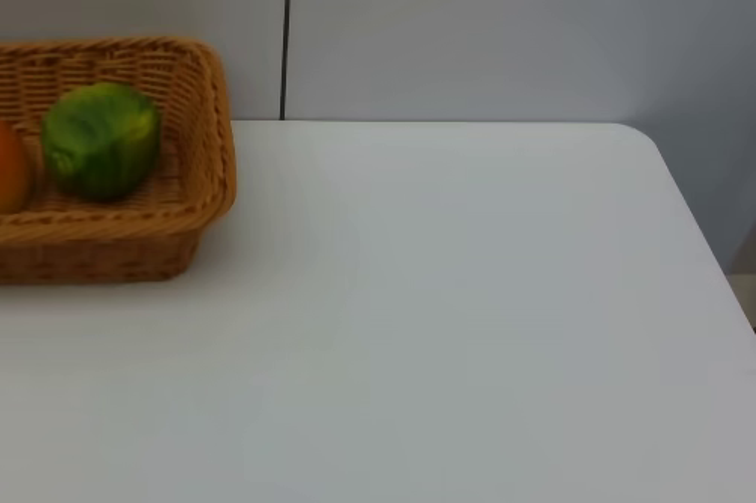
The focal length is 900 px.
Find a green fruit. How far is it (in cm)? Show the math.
Pixel: (101, 128)
Edge pixels: (42, 141), (158, 141)
Size in the image = 158 - 42 = 116 px
Physical size ≈ 6.6 cm
Distance = focal length × physical size / size in the image = 900 × 6.6 / 116 = 51.2 cm
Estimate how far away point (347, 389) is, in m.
0.484
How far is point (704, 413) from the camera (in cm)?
47.8
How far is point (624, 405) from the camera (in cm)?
48.1
